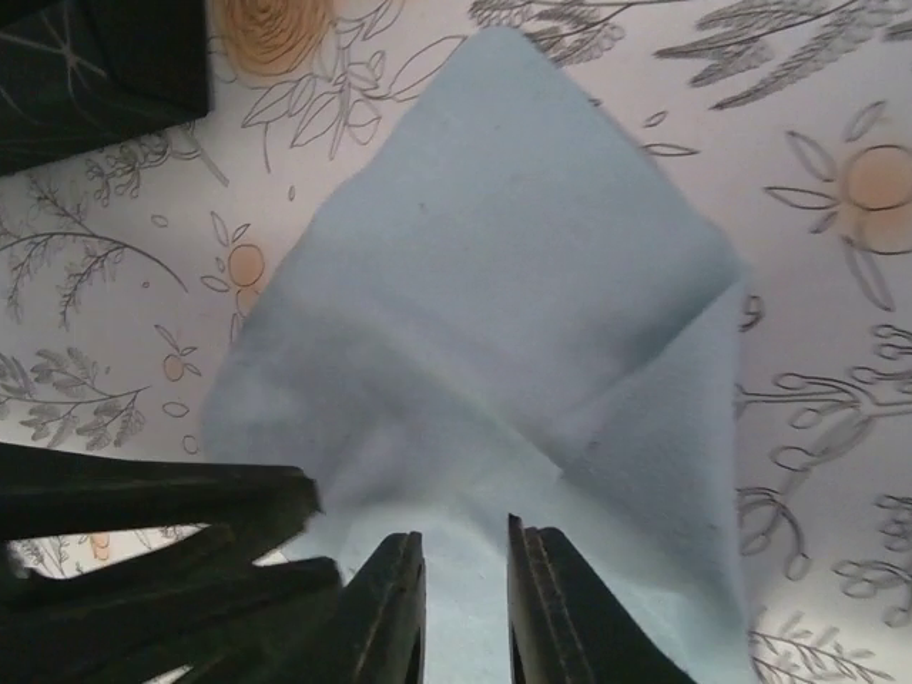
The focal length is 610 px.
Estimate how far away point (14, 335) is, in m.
0.213
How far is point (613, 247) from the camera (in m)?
0.116
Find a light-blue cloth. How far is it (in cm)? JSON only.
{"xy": [482, 362], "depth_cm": 13.1}
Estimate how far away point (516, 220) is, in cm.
12.4
